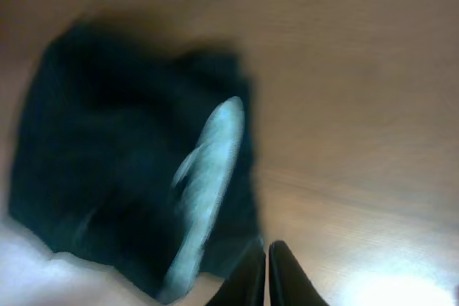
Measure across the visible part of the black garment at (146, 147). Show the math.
Actual size ≈ 26.4 cm
Edge pixels: (121, 272), (165, 60)
Apparent size = √((165 − 121)² + (272 − 60)²) = 217 px
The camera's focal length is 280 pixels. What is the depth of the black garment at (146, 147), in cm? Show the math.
Distance = focal length × actual size ÷ apparent size = 280 × 26.4 ÷ 217 = 34.1 cm
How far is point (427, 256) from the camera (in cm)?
29.6
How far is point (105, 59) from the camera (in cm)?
35.0
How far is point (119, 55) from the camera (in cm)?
34.9
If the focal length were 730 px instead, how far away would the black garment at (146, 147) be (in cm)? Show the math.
Distance = focal length × actual size ÷ apparent size = 730 × 26.4 ÷ 217 = 88.8 cm
